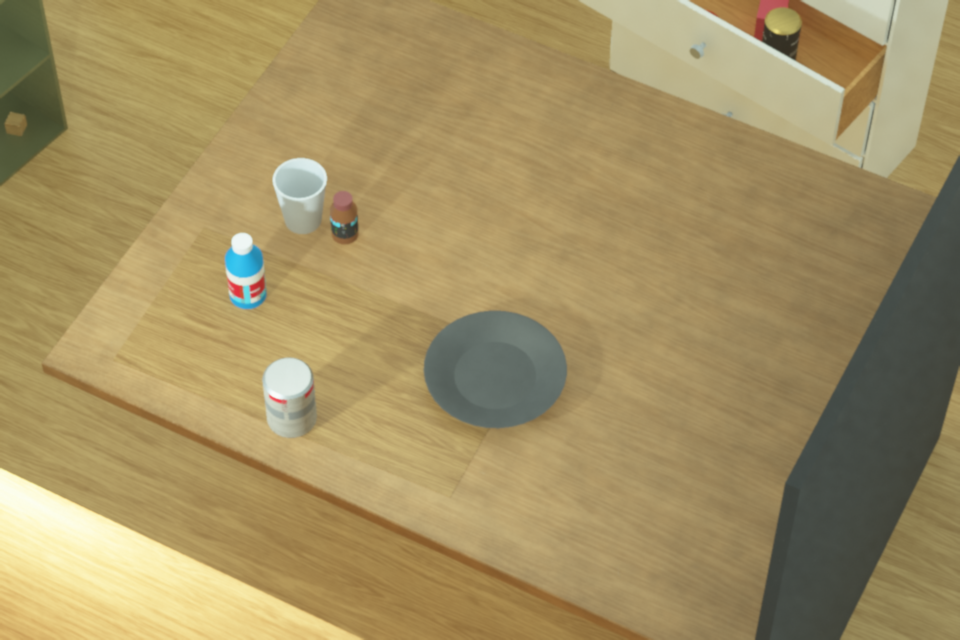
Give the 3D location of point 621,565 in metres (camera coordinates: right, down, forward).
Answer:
(0.203, 0.352, 3.561)

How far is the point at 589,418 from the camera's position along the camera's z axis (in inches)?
146.01

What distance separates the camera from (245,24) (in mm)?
5034

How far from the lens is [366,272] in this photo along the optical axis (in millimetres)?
3867

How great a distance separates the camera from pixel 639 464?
3.661m

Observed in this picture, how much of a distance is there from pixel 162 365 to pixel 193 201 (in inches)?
12.56

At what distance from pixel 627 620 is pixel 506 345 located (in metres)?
0.500

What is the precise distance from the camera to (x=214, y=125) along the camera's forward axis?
16.000 ft

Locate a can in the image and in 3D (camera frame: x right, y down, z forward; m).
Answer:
(290, 397), at (-0.274, 0.112, 3.597)

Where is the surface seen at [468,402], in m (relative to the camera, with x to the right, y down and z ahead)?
(-0.017, 0.123, 3.717)

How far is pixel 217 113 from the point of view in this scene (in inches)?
192.72

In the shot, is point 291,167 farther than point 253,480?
No

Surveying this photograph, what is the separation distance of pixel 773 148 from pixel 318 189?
0.741 metres

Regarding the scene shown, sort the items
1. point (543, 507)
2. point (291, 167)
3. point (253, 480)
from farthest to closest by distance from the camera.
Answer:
1. point (253, 480)
2. point (291, 167)
3. point (543, 507)

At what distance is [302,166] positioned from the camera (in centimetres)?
387.8

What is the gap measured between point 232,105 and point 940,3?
4.568 ft

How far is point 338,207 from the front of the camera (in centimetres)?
383.6

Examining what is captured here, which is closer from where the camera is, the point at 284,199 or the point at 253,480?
the point at 284,199
